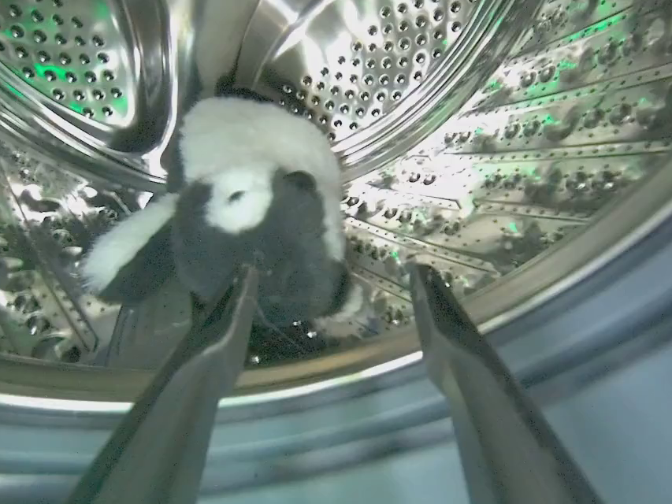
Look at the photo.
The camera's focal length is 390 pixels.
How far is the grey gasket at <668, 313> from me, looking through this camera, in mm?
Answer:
113 mm.
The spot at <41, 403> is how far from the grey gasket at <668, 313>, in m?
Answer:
I'd say 0.203 m.
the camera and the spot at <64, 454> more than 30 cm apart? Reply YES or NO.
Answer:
NO
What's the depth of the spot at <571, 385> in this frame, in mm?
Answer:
The camera is 123 mm from the spot at <571, 385>.
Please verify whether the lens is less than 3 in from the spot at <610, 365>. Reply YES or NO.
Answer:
NO
